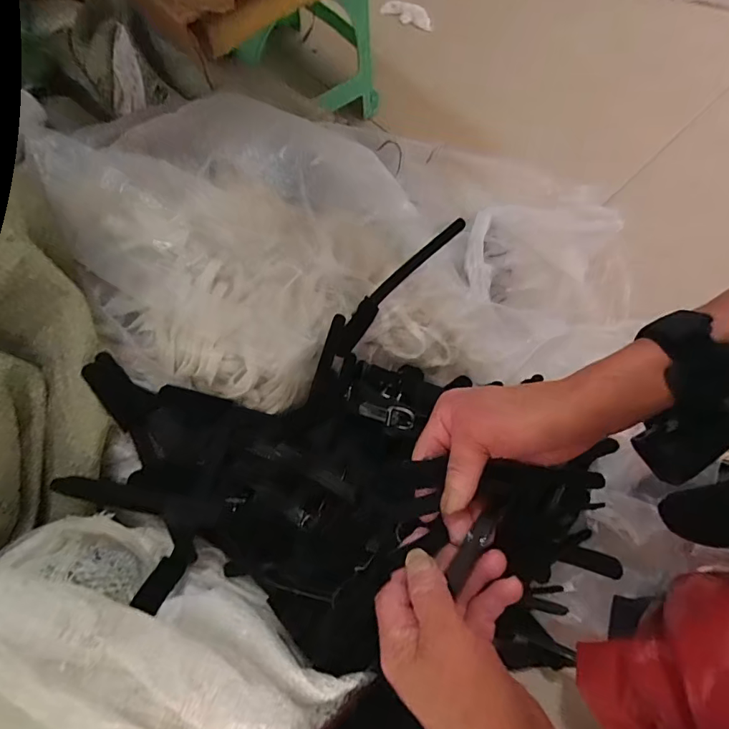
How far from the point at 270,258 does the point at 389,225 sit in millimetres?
99

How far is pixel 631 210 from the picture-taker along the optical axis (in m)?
0.783

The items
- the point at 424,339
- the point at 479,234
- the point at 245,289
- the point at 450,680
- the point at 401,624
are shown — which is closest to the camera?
the point at 450,680

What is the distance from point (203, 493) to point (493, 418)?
0.689 feet

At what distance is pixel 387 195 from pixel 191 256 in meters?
0.158

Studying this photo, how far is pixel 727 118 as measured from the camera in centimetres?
72.7

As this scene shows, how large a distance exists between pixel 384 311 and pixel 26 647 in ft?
1.003

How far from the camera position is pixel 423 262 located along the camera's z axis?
386mm

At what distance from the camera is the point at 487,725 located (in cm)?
19.3

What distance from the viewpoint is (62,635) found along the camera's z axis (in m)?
0.222

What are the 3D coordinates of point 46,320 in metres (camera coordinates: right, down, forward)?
(-0.217, -0.030, 0.316)

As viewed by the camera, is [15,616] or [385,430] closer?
[15,616]

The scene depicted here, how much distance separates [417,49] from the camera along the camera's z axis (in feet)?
2.397

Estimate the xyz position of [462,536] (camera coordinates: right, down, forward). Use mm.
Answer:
(58, 102, 273)

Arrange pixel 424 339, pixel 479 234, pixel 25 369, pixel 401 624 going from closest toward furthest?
1. pixel 401 624
2. pixel 25 369
3. pixel 424 339
4. pixel 479 234

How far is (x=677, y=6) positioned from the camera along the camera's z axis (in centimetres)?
79.6

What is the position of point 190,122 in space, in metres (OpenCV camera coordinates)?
(-0.140, -0.194, 0.371)

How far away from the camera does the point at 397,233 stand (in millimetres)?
374

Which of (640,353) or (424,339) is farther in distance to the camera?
(424,339)

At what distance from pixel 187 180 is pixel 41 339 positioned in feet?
0.513

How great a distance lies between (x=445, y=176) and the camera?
490 mm

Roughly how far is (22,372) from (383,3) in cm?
78.6

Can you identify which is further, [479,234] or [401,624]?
[479,234]
